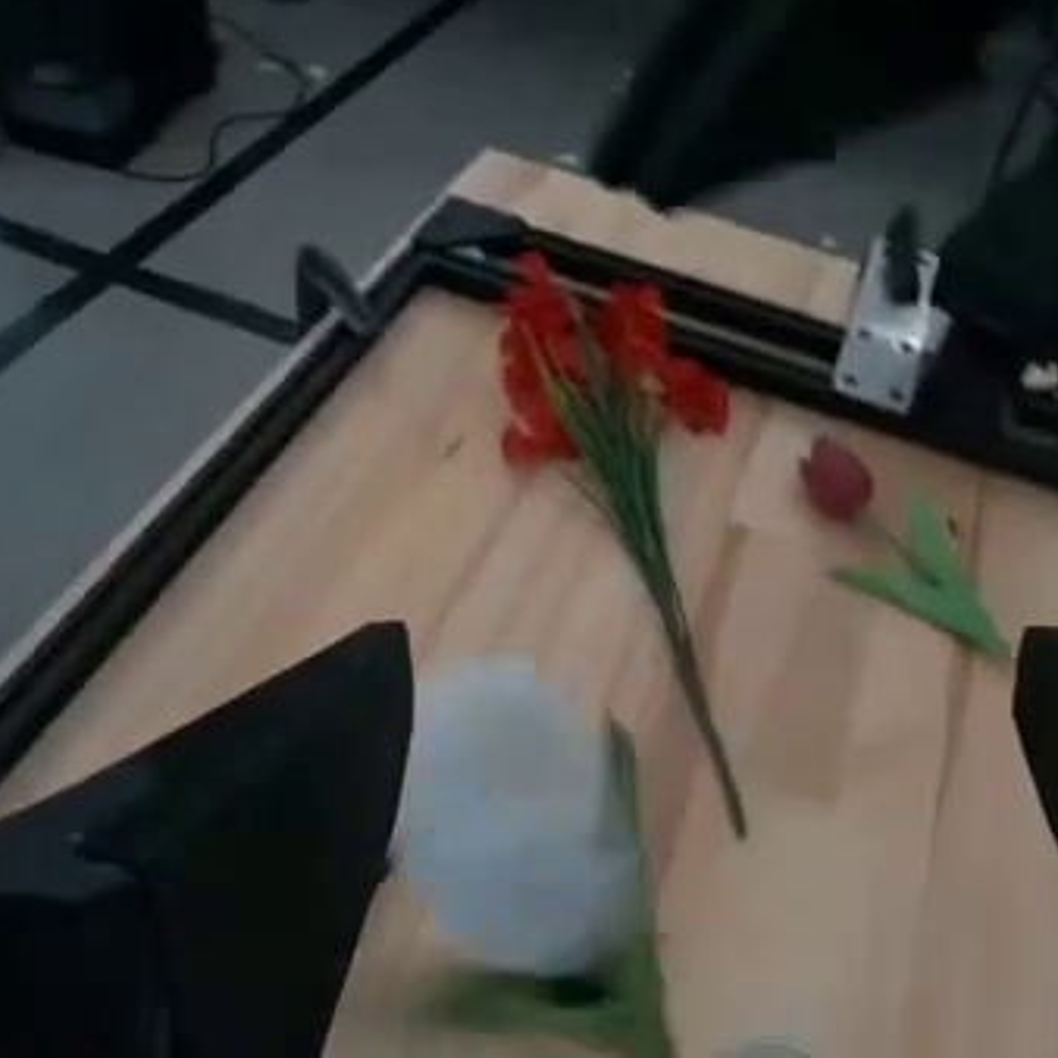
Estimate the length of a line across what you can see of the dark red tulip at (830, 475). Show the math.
Physical span ≈ 4.6 cm
Edge pixels: (809, 454), (864, 509)
Apparent span = √((864 − 809)² + (509 − 454)²) = 78 px
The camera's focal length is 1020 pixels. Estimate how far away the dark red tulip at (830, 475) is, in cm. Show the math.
Distance = focal length × physical span ÷ apparent span = 1020 × 4.6 ÷ 78 = 60.2 cm
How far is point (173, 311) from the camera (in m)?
1.95
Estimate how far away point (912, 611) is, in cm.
56.2
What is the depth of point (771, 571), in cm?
56.7
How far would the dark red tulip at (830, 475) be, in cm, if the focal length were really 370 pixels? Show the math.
Distance = focal length × physical span ÷ apparent span = 370 × 4.6 ÷ 78 = 21.8 cm
